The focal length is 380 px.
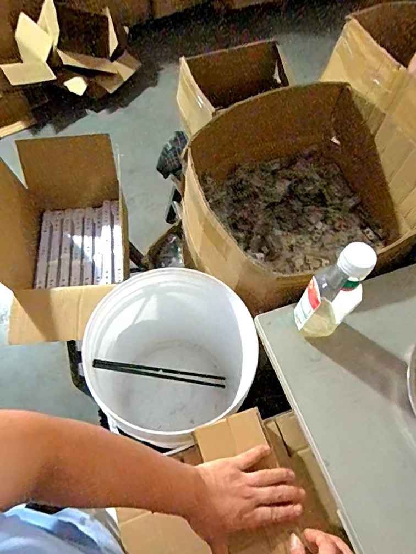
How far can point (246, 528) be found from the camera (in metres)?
0.47

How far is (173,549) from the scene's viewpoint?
52.8cm

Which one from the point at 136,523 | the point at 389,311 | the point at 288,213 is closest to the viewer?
the point at 136,523

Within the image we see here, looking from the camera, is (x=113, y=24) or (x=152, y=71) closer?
(x=113, y=24)

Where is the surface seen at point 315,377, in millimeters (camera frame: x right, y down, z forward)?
(168, 158, 590)

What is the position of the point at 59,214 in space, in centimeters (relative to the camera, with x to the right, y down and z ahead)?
(-41.6, -17.7, 105.5)

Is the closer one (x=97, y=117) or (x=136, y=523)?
(x=136, y=523)

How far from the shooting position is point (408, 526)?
1.676 feet

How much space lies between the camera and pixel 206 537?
46.1 cm

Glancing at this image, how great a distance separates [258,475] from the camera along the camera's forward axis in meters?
0.50

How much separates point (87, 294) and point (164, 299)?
17.4 centimetres

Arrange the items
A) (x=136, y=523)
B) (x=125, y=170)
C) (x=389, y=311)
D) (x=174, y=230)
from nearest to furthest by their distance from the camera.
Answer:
(x=136, y=523), (x=389, y=311), (x=174, y=230), (x=125, y=170)

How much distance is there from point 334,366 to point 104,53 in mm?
2055

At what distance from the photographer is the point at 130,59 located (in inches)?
81.80

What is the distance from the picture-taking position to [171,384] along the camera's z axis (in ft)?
3.02

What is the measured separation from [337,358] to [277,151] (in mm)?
564

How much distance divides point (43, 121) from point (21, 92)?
172 mm

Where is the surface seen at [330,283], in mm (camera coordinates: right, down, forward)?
(162, 8, 497)

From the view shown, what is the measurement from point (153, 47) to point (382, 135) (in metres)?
1.85

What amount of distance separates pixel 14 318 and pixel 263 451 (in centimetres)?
59.6

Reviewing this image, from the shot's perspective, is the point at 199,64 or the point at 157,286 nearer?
the point at 157,286

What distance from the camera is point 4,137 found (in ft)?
6.62

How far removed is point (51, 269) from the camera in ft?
3.19
